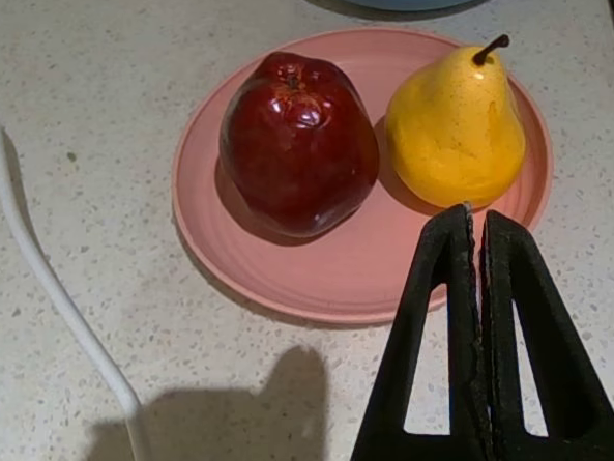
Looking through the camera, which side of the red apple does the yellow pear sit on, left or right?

Right.

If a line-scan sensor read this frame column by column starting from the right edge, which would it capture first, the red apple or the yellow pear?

The yellow pear.

